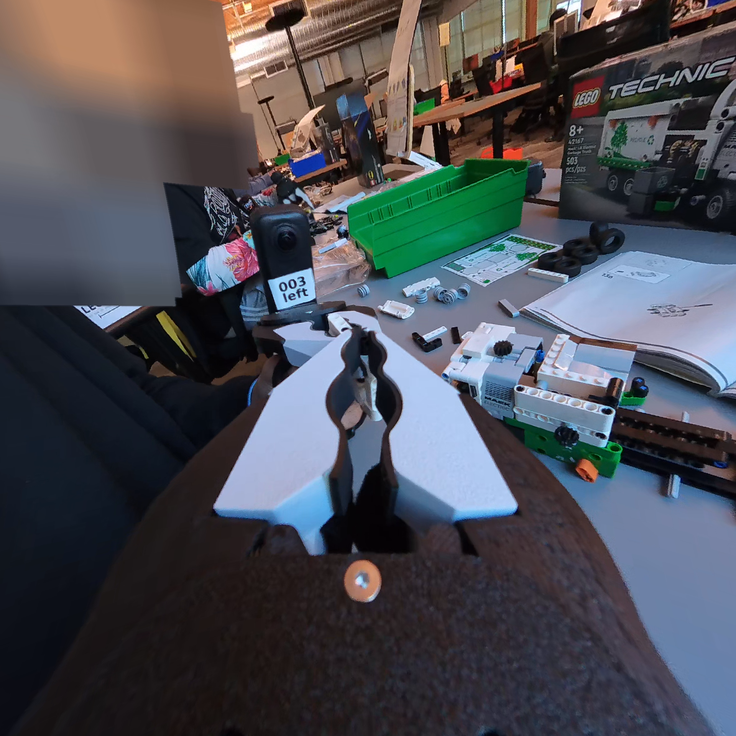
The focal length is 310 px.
**Question:** depth from camera for the open instruction booklet at column 637, row 310
**Answer:** 31.4 cm

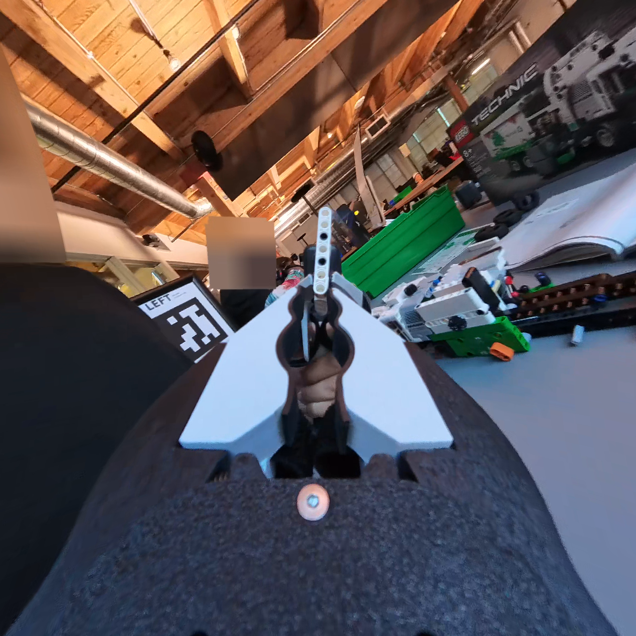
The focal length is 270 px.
**Question:** depth from camera for the green bin at column 402, row 240
**Answer:** 60.4 cm

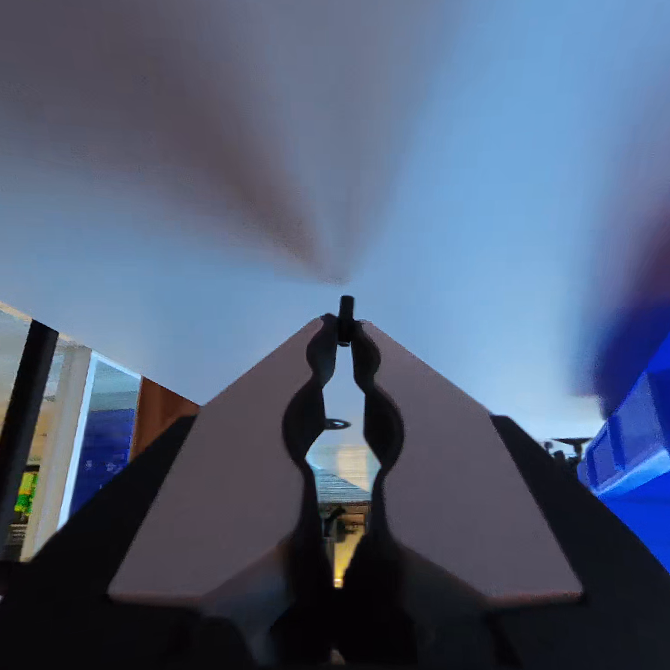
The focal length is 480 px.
**Question:** depth from camera for pixel column 40, row 165
**Answer:** 11.4 cm

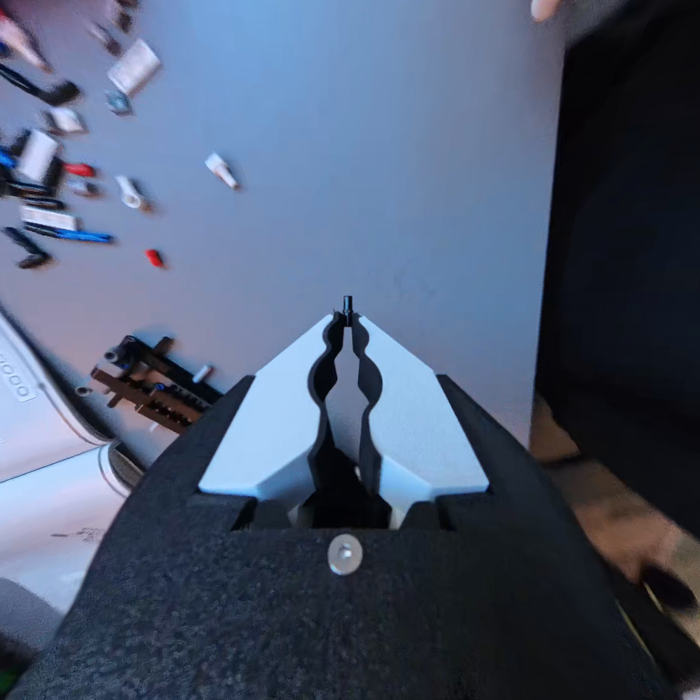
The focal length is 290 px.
**Question:** depth from camera for the grey table at column 378, row 151
**Answer:** 17.0 cm

